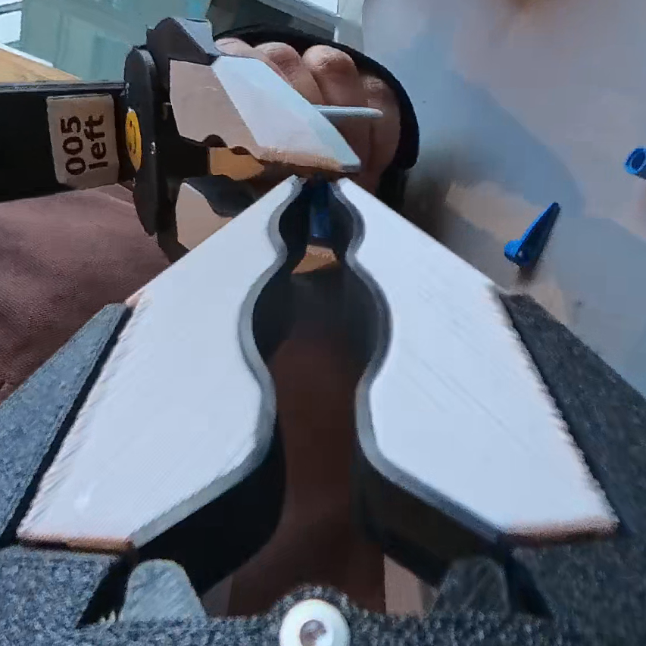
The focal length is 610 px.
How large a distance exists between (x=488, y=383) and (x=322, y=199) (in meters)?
0.07

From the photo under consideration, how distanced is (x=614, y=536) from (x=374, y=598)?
181mm

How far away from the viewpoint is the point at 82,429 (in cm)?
7.7

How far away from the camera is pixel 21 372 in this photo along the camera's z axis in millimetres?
271

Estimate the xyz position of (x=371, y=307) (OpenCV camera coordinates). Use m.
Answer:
(0.008, -0.004, 0.101)

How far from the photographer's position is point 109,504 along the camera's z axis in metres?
0.07

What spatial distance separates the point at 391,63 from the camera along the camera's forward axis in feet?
1.29

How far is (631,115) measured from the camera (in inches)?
6.58

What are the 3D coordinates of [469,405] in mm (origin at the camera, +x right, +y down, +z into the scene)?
(19, 10, 81)

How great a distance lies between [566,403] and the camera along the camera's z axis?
0.267 ft

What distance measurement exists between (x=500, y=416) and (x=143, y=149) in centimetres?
20.0

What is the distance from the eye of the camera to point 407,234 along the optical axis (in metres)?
0.11

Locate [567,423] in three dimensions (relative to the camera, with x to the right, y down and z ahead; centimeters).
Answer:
(3.0, 1.2, 7.9)

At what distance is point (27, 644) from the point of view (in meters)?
0.06

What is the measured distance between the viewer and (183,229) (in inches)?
8.57
